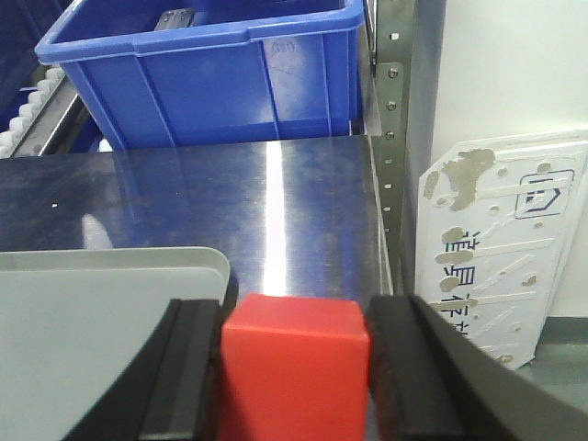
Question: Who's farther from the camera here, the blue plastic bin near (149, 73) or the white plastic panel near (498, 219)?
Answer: The white plastic panel

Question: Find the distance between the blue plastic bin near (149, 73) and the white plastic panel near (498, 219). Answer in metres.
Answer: 0.677 m

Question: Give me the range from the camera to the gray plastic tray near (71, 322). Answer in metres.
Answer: 0.369 m

